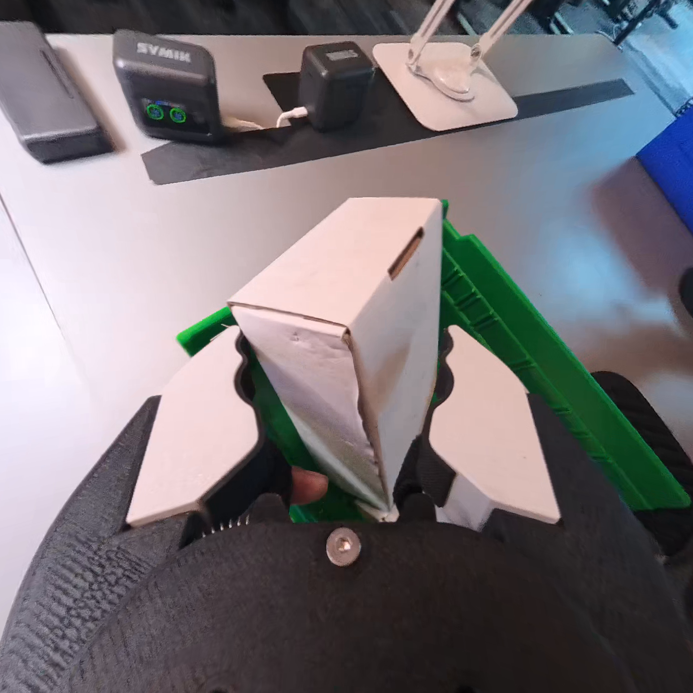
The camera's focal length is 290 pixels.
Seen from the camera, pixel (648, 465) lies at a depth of 8.2 inches.
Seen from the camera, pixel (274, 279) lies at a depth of 4.4 inches.
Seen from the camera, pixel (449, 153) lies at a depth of 16.1 inches.
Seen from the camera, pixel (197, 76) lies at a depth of 9.7 inches.
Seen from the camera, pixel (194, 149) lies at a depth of 11.5 inches.
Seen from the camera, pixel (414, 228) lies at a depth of 4.8 inches.
